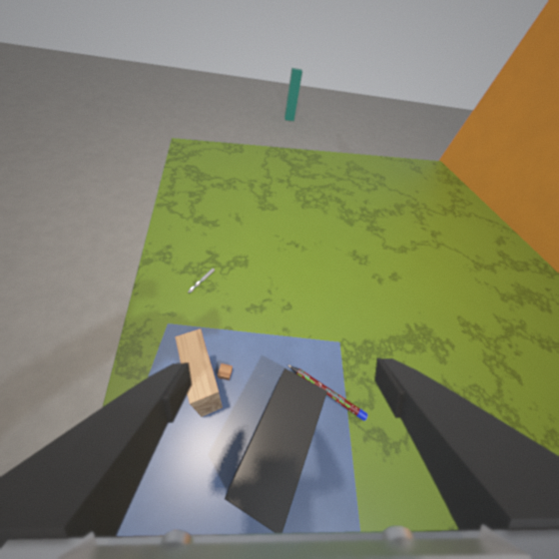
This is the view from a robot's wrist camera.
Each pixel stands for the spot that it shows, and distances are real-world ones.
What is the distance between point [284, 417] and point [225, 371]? approx. 110 mm
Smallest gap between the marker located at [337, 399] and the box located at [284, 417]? approx. 16 mm
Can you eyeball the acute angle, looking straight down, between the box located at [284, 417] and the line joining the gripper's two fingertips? approx. 63°
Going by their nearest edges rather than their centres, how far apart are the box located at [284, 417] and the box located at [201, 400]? approx. 51 mm
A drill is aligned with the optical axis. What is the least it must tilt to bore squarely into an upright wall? approx. 52°
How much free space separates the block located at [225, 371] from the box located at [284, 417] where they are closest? approx. 62 mm
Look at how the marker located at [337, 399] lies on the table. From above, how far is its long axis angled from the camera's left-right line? approx. 32°
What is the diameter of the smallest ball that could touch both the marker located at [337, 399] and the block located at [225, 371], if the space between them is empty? approx. 84 mm
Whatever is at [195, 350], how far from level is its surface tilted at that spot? approx. 0°
